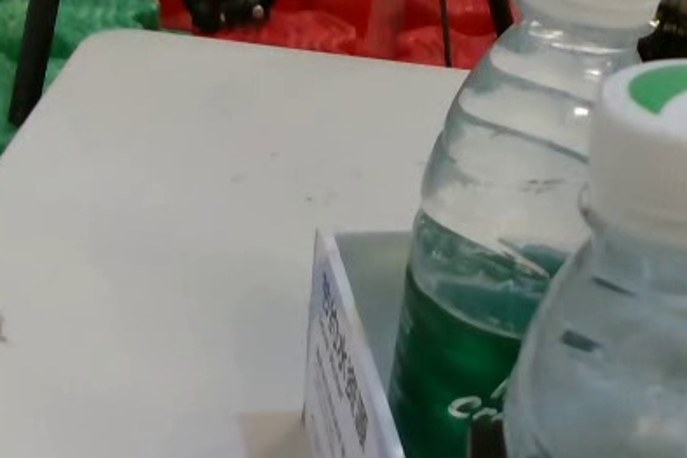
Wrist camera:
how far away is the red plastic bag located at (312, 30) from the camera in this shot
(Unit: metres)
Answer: That's 0.805 m.
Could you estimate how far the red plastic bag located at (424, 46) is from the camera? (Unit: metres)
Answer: The camera is 0.817 m from the red plastic bag located at (424, 46).
